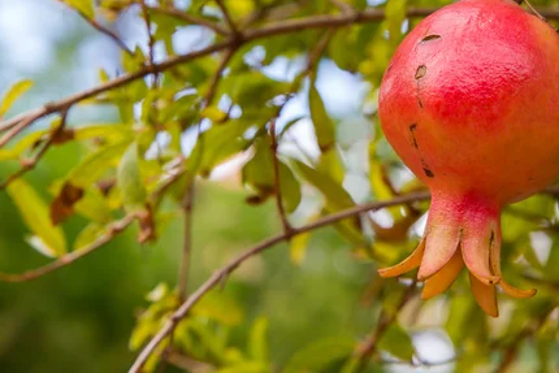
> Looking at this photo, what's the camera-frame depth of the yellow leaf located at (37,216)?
It's 60.3 cm away.
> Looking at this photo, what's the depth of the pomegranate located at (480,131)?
It's 39.7 cm away.
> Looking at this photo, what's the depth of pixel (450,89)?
It's 39.7 cm away.
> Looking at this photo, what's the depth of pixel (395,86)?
It's 41.0 cm away.
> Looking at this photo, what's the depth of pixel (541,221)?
It's 63.7 cm away.
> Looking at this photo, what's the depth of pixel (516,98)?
It's 39.8 cm away.
